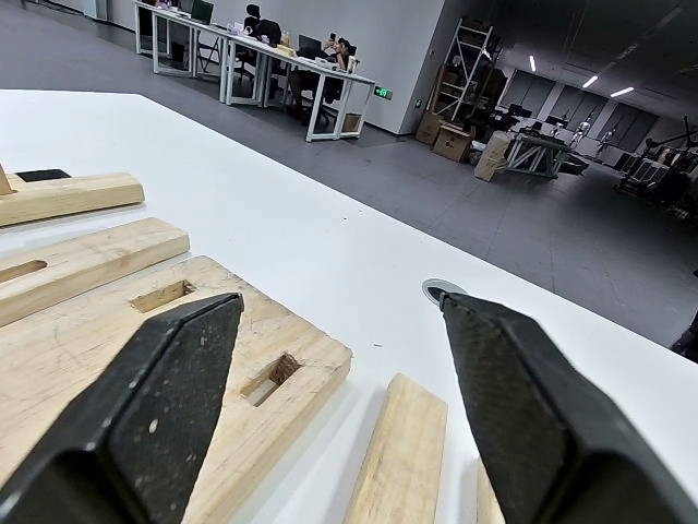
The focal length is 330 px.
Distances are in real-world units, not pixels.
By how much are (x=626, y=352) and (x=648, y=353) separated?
0.04 meters

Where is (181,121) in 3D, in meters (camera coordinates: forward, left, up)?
(0.579, 0.283, 0.281)

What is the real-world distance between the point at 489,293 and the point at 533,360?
34.5 cm

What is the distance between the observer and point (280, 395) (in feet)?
0.56

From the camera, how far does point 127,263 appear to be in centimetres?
23.6

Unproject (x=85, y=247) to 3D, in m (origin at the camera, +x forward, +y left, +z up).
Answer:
(0.227, 0.177, 0.025)

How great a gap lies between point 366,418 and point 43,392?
0.16m

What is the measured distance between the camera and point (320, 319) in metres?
0.27

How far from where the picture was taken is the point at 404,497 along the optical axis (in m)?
0.15

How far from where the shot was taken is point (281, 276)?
0.30m

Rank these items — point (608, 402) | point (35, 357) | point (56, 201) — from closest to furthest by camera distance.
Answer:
point (608, 402) → point (35, 357) → point (56, 201)

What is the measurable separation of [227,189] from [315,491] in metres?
0.36

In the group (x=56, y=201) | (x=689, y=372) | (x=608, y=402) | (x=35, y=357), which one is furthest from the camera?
(x=689, y=372)

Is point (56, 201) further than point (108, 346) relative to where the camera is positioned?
Yes

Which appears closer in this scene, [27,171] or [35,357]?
[35,357]

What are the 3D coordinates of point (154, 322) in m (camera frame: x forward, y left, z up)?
(0.071, 0.040, -0.008)

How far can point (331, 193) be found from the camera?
19.61 inches

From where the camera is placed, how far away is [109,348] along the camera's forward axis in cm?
16.5

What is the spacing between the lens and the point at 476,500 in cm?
18.3

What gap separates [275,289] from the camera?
282 millimetres

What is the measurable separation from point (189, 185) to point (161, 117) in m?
0.28

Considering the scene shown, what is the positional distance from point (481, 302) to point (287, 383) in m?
0.12
